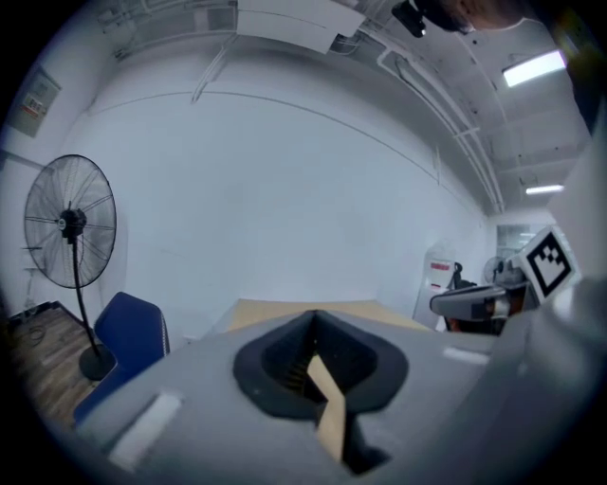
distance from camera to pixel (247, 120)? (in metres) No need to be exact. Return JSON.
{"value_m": 0.75}
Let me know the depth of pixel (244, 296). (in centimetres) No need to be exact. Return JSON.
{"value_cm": 77}
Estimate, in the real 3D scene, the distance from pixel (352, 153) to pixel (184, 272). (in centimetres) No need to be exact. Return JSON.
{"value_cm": 138}
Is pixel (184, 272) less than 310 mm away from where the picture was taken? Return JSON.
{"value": false}
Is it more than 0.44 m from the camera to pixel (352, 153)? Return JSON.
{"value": true}
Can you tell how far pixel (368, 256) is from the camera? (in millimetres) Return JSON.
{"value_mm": 1016}
